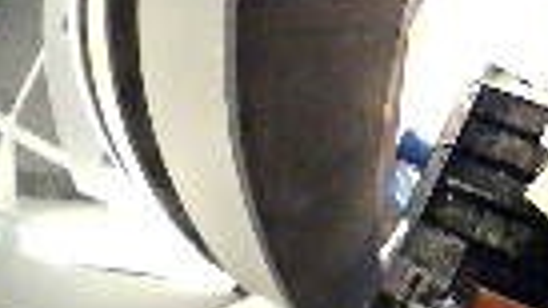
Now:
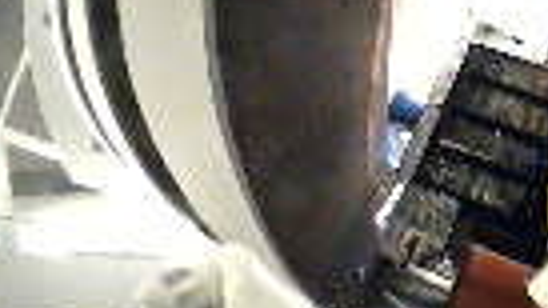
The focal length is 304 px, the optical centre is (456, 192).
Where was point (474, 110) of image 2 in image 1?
[482, 150]
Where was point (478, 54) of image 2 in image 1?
[488, 95]
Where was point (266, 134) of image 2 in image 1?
[277, 162]
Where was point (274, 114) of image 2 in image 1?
[286, 143]
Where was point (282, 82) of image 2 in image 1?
[297, 112]
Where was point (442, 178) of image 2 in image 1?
[448, 217]
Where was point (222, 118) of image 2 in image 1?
[235, 144]
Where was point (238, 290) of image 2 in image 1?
out of view
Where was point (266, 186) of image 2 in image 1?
[273, 214]
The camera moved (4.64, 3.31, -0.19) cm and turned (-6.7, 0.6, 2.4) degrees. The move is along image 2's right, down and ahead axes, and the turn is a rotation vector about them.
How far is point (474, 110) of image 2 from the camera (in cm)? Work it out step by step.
In image 1: (482, 150)
Lens distortion: small
Without the rotation = (482, 150) rotated by (6.7, -0.6, -2.4) degrees = (477, 112)
Shift in x = 477 - 474 = 3 px, too small to triangulate
Estimated depth ≈ 368.4 cm
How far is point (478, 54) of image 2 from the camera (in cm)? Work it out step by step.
In image 1: (488, 95)
Lens distortion: too large to triangulate
Estimated depth ≈ 361.9 cm
